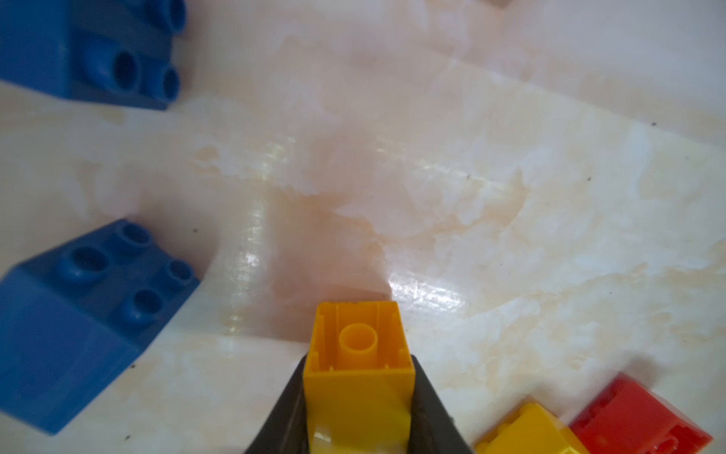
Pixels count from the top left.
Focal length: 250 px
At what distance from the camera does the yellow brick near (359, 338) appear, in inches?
3.4
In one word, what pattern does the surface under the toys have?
Marbled
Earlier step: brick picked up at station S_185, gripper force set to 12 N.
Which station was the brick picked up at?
Station S_185
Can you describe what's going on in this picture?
A dark gripper at the bottom of the view appears to be holding a yellow toy brick above a shiny, cream-coloured marbled surface. Blue bricks lie on the left, and a red one and another yellow one sit close together at the lower right.
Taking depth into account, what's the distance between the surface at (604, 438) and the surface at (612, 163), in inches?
5.2
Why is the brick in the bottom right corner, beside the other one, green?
It's red, not green.
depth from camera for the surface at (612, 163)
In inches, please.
3.8
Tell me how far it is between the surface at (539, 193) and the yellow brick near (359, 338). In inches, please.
3.3
